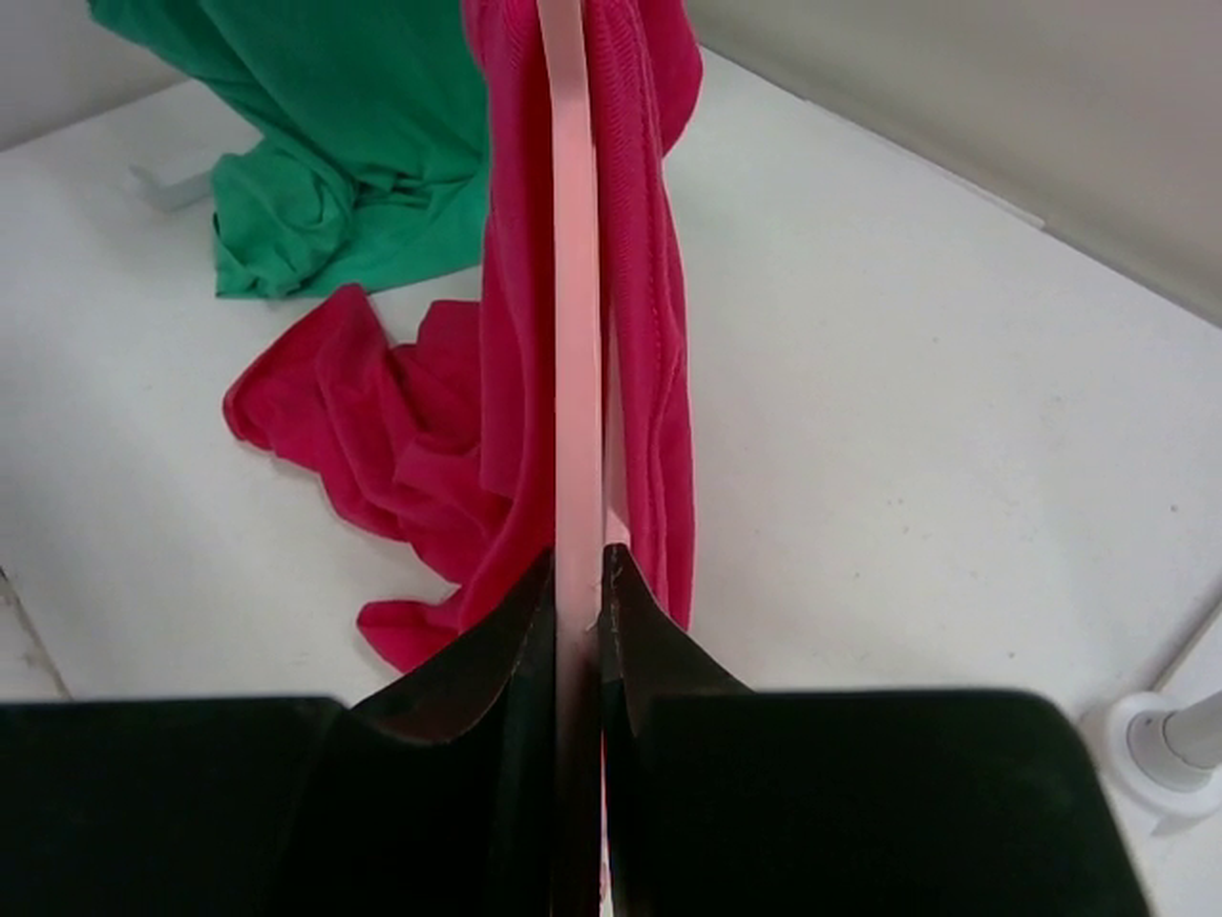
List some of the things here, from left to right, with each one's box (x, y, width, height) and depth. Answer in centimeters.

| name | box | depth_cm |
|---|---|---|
| green cloth | [90, 0, 397, 298] | 54.9 |
| white cylindrical stand | [1083, 692, 139, 143] | 33.0 |

